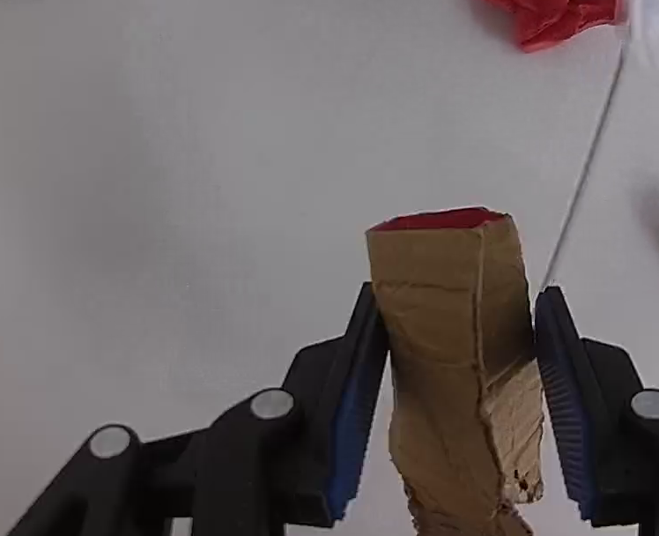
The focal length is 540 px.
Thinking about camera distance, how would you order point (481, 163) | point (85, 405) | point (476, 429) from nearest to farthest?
point (476, 429)
point (85, 405)
point (481, 163)

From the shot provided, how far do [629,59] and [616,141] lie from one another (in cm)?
4.4

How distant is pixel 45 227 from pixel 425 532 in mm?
149

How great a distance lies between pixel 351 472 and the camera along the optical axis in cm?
8.1

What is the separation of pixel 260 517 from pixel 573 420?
48 mm

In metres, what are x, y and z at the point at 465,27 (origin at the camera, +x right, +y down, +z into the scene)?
(0.052, -0.095, 0.194)

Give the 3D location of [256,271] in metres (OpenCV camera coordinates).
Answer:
(-0.024, 0.001, 0.181)

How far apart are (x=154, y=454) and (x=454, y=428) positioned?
0.175ft

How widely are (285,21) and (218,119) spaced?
44 millimetres

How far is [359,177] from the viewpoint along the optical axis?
0.613ft

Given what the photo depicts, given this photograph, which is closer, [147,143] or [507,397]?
[507,397]

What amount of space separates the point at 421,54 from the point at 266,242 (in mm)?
91

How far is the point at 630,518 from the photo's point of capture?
62mm

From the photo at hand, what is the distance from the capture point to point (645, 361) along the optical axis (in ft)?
0.667

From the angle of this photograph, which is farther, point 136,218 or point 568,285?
point 568,285

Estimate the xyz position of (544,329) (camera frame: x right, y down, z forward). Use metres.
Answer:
(0.041, 0.013, 0.100)

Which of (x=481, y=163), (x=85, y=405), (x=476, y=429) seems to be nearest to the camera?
(x=476, y=429)

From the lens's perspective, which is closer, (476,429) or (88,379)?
(476,429)

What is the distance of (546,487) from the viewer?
7.66 inches

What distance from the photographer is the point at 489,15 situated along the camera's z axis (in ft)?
0.644

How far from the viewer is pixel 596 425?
7.0 cm

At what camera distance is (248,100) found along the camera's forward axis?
18.2cm

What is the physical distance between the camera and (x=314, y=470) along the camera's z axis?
7.5 centimetres
